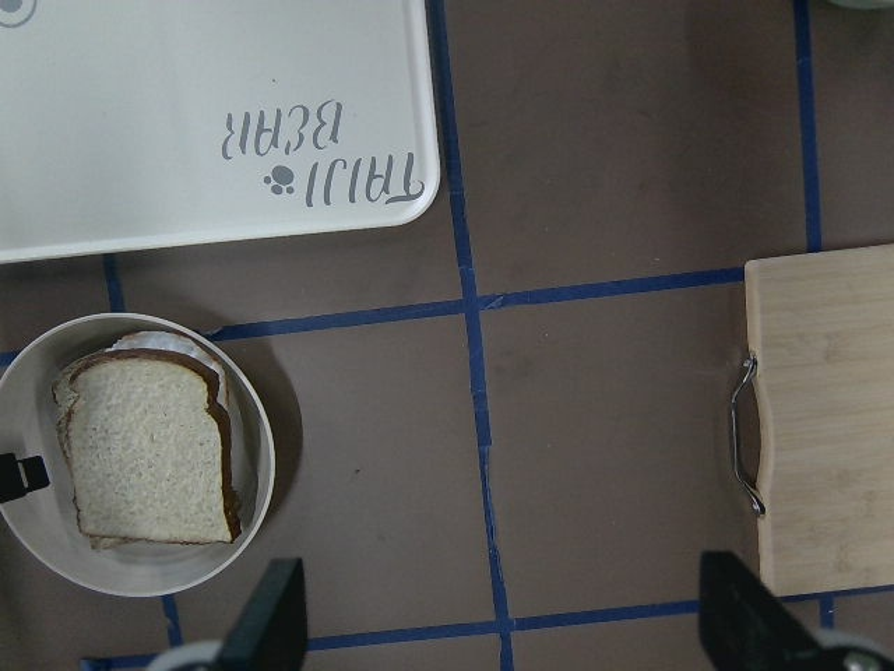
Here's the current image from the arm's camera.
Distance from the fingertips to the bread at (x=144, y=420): 33 cm.
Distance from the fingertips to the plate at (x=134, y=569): 40 cm.
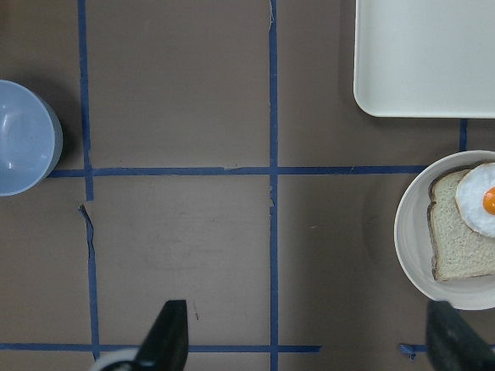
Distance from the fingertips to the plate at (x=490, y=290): 43 cm.
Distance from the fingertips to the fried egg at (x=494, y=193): 40 cm.
